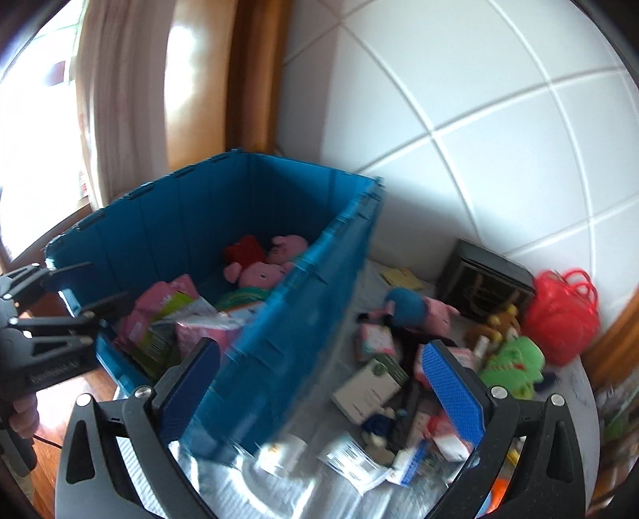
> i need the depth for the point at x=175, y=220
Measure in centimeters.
Roughly 46.4 cm.
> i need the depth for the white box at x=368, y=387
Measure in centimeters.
Roughly 40.7 cm.
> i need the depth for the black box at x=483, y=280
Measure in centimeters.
Roughly 54.5 cm.
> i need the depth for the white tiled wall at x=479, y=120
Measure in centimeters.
Roughly 43.8 cm.
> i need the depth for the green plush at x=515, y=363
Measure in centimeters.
Roughly 35.2 cm.
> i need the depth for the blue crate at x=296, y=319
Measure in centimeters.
Roughly 21.2 cm.
